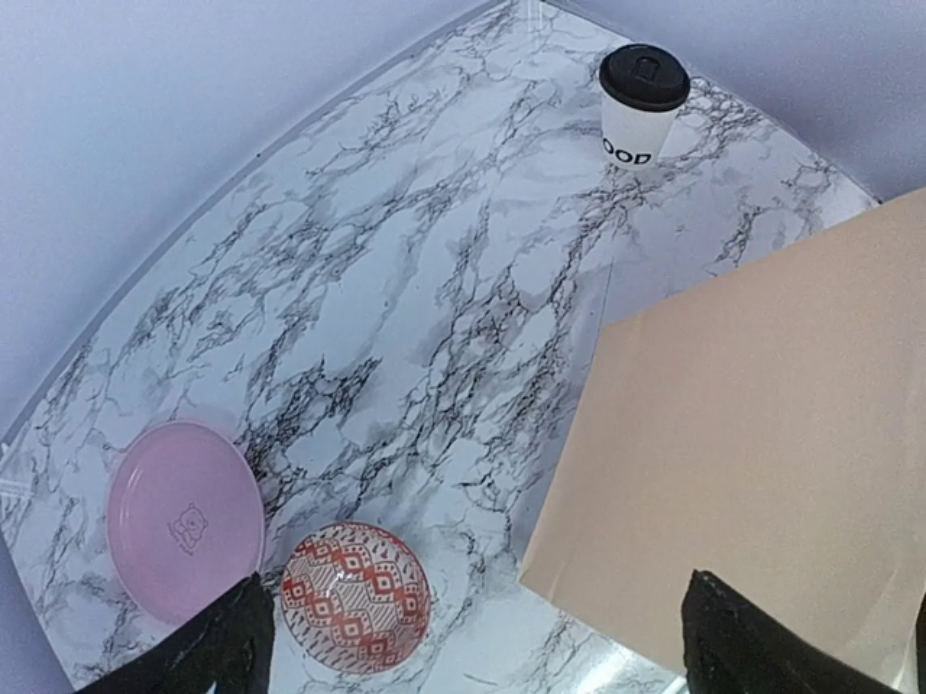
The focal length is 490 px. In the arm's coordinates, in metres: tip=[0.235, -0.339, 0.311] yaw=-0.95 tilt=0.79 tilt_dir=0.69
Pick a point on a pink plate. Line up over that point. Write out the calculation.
Pink plate: at (184, 516)
Where the gripper would land: (504, 552)
Offset right in the image ≈ -0.305 m
Offset up in the image ≈ 0.015 m
Image right, in the arm's axes = (cos(yaw), sin(yaw)) = (cos(-0.95), sin(-0.95)) = (0.582, -0.813)
Image up, in the arm's axes = (-sin(yaw), cos(yaw)) = (0.813, 0.582)
Move = offset right × image right + offset up × image up = -0.305 × (0.582, -0.813) + 0.015 × (0.813, 0.582) = (-0.165, 0.257) m
Goal = tip + move = (0.235, -0.339) + (-0.165, 0.257) = (0.070, -0.082) m
Distance to move = √((-0.165)² + 0.257²) = 0.305 m
Lined up before moving (within 0.02 m)? 0.305 ≥ 0.02, so no
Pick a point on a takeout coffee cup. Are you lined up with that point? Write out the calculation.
Takeout coffee cup: at (644, 83)
Where the gripper would land: (504, 552)
Offset right in the image ≈ 0.144 m
Offset up in the image ≈ 0.379 m
Image right, in the arm's axes = (cos(yaw), sin(yaw)) = (cos(-0.95), sin(-0.95)) = (0.582, -0.813)
Image up, in the arm's axes = (-sin(yaw), cos(yaw)) = (0.813, 0.582)
Move = offset right × image right + offset up × image up = 0.144 × (0.582, -0.813) + 0.379 × (0.813, 0.582) = (0.392, 0.104) m
Goal = tip + move = (0.235, -0.339) + (0.392, 0.104) = (0.627, -0.235) m
Distance to move = √(0.392² + 0.104²) = 0.406 m
Lined up (within 0.02 m)? 0.406 ≥ 0.02, so no
